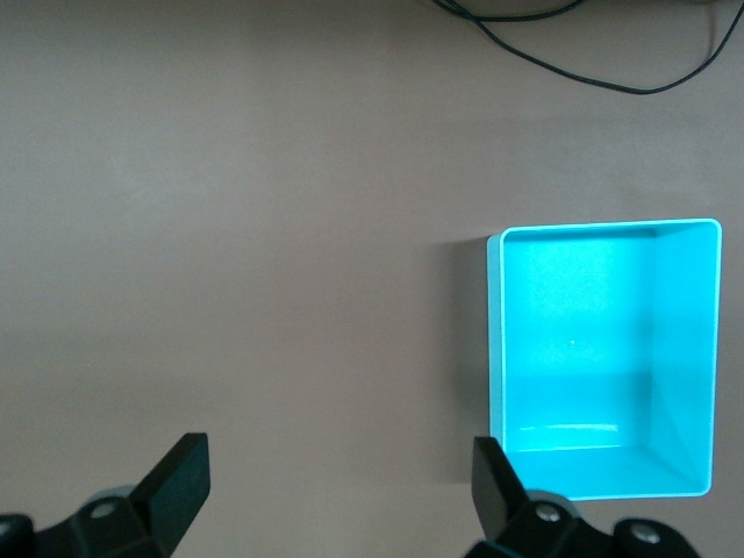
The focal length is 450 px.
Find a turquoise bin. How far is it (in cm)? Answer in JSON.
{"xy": [602, 310], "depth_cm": 59.9}
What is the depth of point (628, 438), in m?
0.620
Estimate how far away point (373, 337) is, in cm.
60.5
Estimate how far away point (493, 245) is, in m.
0.545
